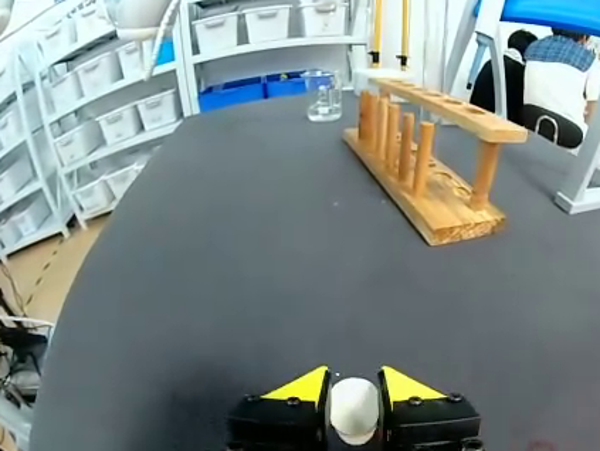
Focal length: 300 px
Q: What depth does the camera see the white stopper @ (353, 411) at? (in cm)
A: 8.4 cm
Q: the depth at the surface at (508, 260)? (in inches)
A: 6.7 in
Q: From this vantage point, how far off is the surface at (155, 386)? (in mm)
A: 131 mm
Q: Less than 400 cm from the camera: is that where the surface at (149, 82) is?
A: yes
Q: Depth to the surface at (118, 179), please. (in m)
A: 1.865 m
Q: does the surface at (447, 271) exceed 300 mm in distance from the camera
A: no
